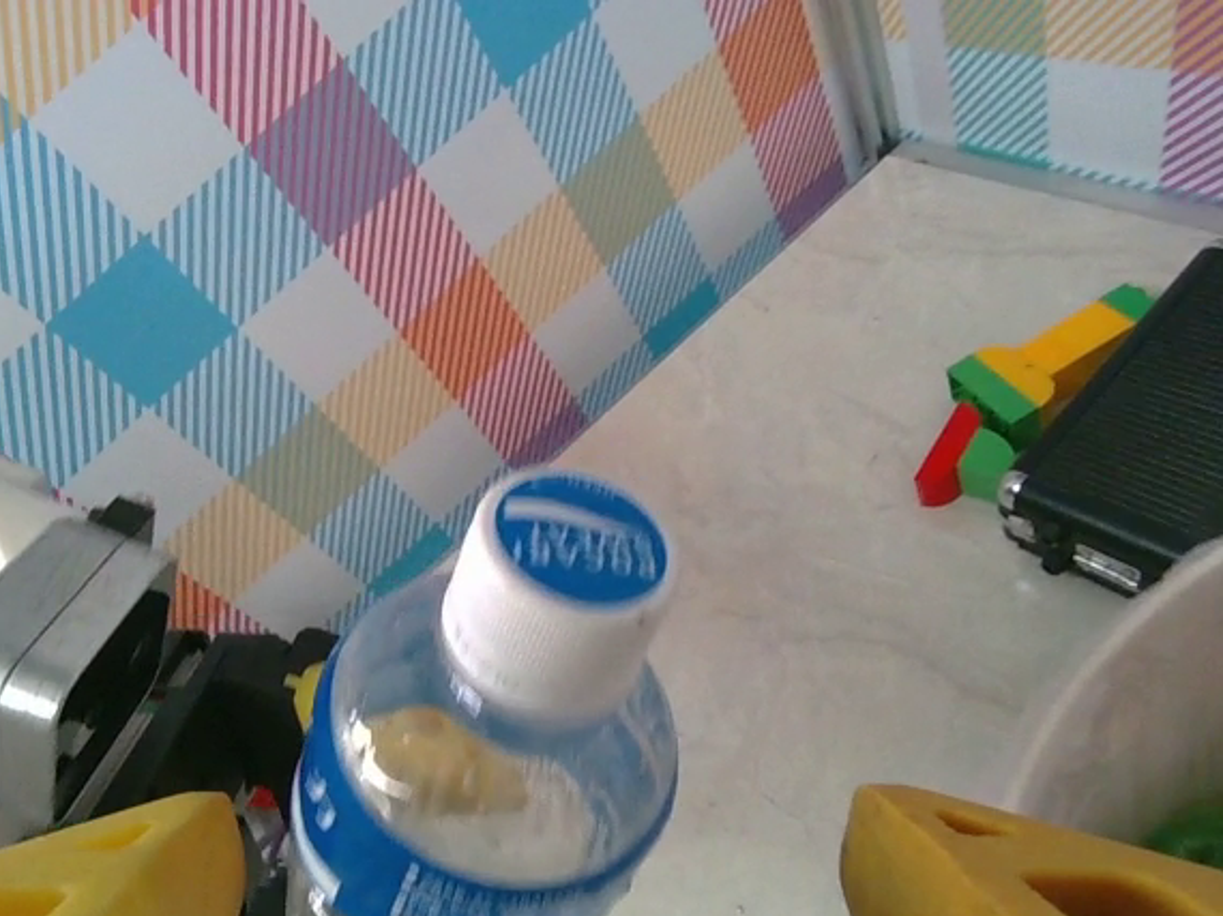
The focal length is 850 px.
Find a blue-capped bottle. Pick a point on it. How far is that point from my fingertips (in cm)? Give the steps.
Where the fingertips would meet: at (539, 835), depth ≈ 9.3 cm
Blue-capped bottle: at (490, 766), depth ≈ 12.6 cm
Ahead = object depth - fingertip depth = 12.6 - 9.3 = 3.3 cm
Right of the fingertips ≈ -0.7 cm
Down from the fingertips ≈ 0.2 cm
Total distance = √(ahead² + right² + down²) = √(3.3² + (-0.7)² + 0.2²) = 3.4 cm
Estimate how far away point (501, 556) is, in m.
0.11
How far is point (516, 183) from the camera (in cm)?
65.5
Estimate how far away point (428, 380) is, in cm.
70.5
